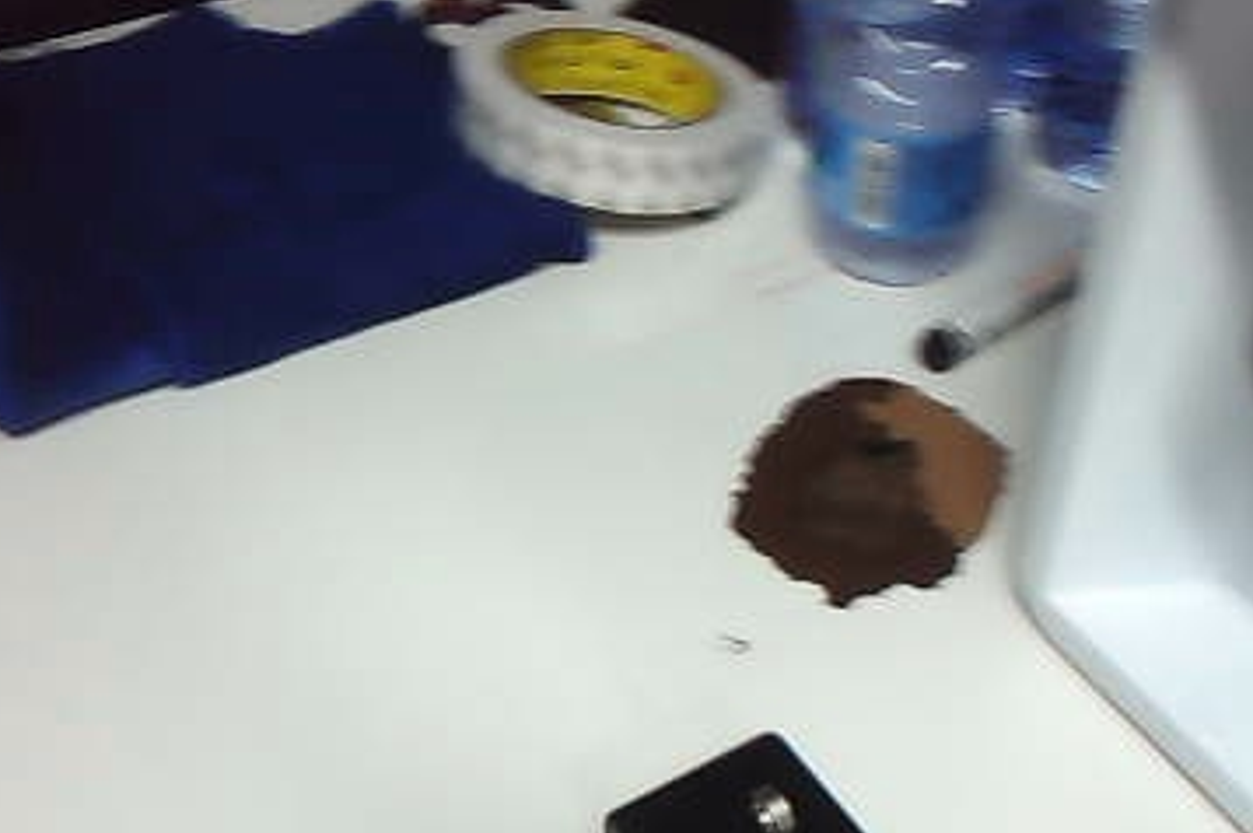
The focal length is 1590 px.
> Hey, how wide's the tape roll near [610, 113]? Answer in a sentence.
For the tape roll near [610, 113], the width is 4.4 in.
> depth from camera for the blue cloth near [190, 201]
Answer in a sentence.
In camera coordinates, the blue cloth near [190, 201] has a depth of 22.4 in.
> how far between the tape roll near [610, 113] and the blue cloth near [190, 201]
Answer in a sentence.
Measured point to point, the tape roll near [610, 113] and the blue cloth near [190, 201] are 6.1 in apart.
